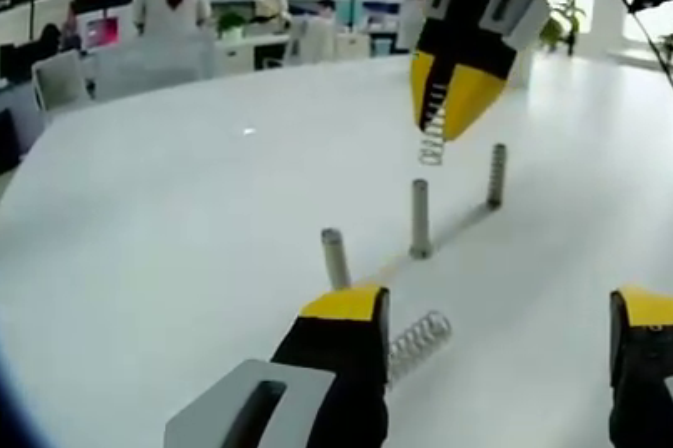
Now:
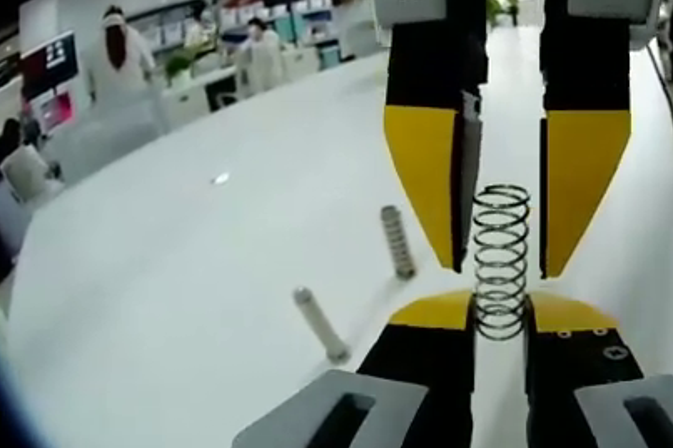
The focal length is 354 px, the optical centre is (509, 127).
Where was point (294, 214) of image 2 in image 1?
[326, 174]
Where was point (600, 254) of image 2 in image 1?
[623, 271]
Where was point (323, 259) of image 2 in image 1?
[347, 220]
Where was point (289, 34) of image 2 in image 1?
[346, 18]
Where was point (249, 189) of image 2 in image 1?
[284, 143]
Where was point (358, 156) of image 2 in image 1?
[399, 137]
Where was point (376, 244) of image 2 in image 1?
[404, 218]
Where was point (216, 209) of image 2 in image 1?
[246, 153]
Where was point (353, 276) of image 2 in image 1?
[374, 241]
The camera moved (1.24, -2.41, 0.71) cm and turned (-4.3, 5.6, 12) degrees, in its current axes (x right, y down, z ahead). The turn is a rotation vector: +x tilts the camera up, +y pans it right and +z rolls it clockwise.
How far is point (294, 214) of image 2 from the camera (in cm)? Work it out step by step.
Same point in image 1: (326, 174)
Lens distortion: too large to triangulate
Depth ≈ 32.0 cm
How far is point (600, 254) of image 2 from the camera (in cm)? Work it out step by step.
Same point in image 1: (623, 271)
Lens distortion: too large to triangulate
Depth ≈ 25.0 cm
